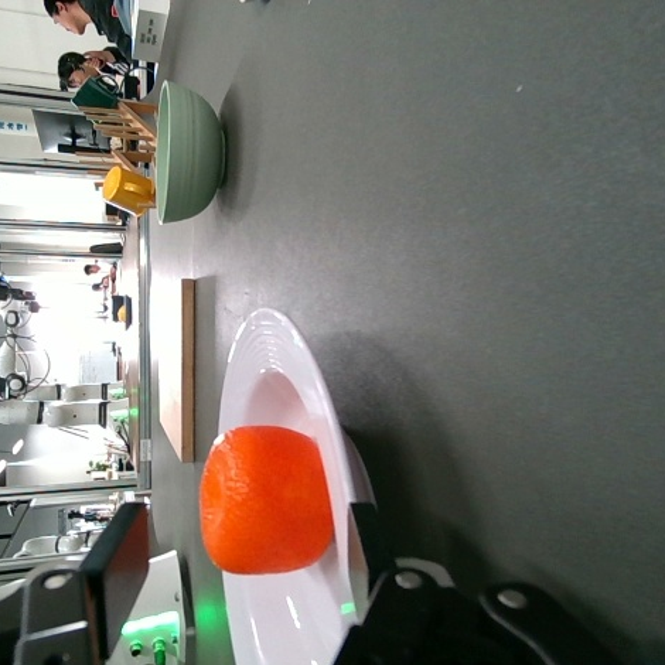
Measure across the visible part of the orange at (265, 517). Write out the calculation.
Physical size ~ 6.3 cm
Opposite edges: (259, 426), (270, 572)
Size in pixels = sqrt((270 - 259)**2 + (572 - 426)**2) = 146 px
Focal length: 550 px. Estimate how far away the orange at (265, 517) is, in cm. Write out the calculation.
Distance from the camera = focal length * physical size / size in pixels = 550 * 6.3 / 146 = 23.7 cm
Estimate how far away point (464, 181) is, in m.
0.170
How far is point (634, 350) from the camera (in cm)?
11.5
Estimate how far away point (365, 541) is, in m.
0.131
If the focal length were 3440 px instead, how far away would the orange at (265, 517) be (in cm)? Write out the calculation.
Distance from the camera = focal length * physical size / size in pixels = 3440 * 6.3 / 146 = 148.4 cm
